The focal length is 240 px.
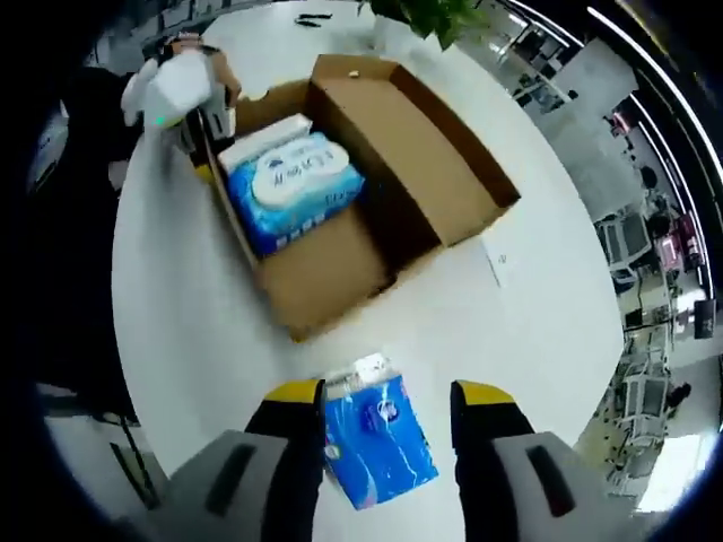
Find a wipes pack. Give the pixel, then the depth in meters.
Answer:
(296, 186), 0.215 meters

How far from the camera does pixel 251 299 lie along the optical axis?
0.781ft

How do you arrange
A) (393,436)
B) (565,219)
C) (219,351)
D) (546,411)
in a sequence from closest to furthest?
1. (393,436)
2. (219,351)
3. (546,411)
4. (565,219)

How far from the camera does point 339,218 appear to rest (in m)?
0.291

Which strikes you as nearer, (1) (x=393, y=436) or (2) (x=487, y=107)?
(1) (x=393, y=436)

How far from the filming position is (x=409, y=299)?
29.1 cm

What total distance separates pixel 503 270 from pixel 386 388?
0.900 feet

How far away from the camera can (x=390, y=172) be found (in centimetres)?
22.5

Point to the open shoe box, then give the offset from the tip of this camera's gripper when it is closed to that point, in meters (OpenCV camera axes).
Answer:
(339, 265), offset (-0.057, -0.067, 0.147)

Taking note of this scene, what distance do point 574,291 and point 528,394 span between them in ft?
0.914

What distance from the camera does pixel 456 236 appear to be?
233mm

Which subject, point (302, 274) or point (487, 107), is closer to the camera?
point (302, 274)

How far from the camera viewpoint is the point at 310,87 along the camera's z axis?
0.782 feet

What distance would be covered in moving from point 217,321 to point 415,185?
0.865 ft

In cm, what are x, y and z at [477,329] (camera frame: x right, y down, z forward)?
(13.8, 7.5, 30.8)

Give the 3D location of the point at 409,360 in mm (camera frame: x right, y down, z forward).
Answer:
(37, 102, 270)

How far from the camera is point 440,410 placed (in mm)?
262

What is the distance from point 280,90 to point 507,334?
479 mm

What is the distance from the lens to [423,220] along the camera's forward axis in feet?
0.732

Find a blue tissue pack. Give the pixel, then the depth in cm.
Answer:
[376,435], 17.3 cm

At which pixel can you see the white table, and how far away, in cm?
(542,328), 34.8 cm
